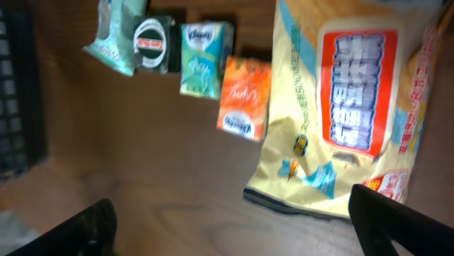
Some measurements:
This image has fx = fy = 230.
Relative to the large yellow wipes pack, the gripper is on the left.
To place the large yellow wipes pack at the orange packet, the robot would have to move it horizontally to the left in the image.
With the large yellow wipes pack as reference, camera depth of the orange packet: farther.
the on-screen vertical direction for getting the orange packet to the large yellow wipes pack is up
